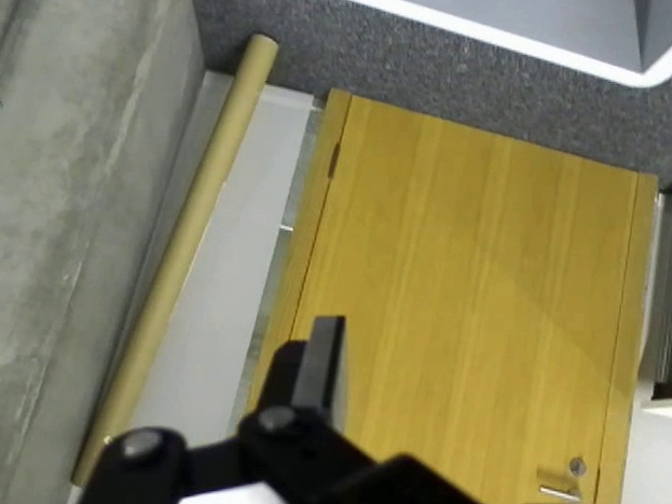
**What's the distance from my viewpoint to the wooden door @ [475, 274]?
1: 2.10 m
2: 3.00 m**
1: 2.10 m

**distance camera the surface at [646, 312]
1: 2.14 m
2: 3.71 m**
1: 2.14 m

**How far off is the surface at [407, 210] from whoever took this picture?
1: 2.12 m
2: 3.14 m
3: 4.65 m**
1: 2.12 m

**Calculate the distance from the wooden door @ [475, 274] to the surface at [407, 210].
1: 0.27 m
2: 0.12 m
3: 0.59 m
4: 1.29 m**
1: 0.27 m

